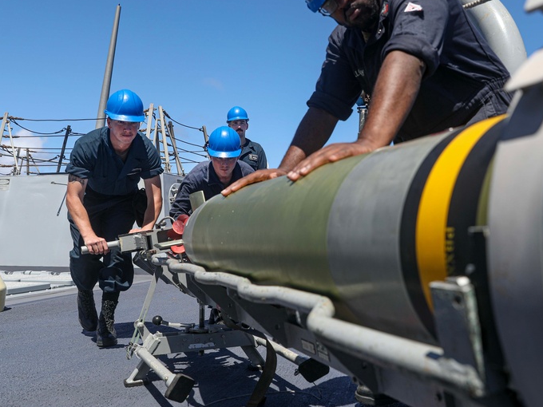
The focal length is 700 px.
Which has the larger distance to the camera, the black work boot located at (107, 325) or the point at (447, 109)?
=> black work boot located at (107, 325)
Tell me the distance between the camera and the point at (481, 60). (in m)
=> 2.13
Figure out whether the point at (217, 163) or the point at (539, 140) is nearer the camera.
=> point at (539, 140)
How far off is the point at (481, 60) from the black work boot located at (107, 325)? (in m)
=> 2.65
